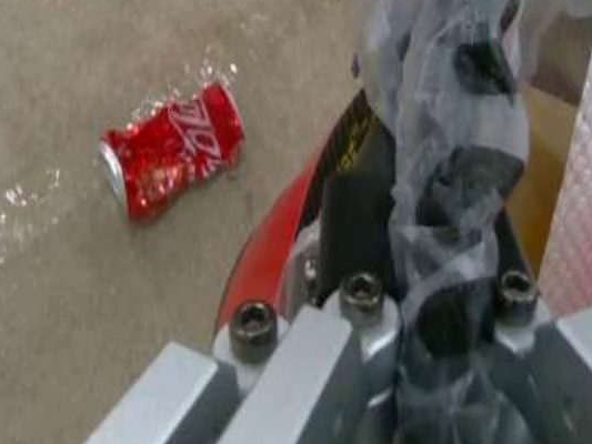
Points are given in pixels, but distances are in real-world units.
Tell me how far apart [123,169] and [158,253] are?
67mm

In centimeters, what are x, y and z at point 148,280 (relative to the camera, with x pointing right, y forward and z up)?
(-12.6, 49.3, -3.7)

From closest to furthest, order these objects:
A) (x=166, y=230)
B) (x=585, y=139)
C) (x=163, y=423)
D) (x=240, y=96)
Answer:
1. (x=163, y=423)
2. (x=585, y=139)
3. (x=166, y=230)
4. (x=240, y=96)

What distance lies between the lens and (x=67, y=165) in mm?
507

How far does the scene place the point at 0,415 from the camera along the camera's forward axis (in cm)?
43.5

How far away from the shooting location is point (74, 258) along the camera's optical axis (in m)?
0.484

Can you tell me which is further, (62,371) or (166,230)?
(166,230)

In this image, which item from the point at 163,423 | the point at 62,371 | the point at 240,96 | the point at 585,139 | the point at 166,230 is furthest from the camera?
the point at 240,96

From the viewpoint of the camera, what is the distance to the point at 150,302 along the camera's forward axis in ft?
1.603

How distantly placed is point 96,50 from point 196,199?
0.153 m

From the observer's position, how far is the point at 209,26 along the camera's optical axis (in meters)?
0.595

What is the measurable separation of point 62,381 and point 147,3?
298 mm

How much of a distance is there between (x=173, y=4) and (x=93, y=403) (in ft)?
1.037

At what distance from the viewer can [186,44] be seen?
580 mm

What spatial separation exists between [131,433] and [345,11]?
2.027ft

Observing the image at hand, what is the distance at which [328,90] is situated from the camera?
60.9 cm

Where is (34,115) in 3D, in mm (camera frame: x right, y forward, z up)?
(-234, 514, 73)

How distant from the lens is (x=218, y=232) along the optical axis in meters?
0.524

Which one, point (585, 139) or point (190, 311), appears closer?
point (585, 139)

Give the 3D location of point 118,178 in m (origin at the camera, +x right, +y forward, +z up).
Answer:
(-0.146, 0.469, 0.029)

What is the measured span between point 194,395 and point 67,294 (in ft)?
1.407

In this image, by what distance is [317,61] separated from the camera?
0.618 m

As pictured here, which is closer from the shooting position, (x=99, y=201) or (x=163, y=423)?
(x=163, y=423)
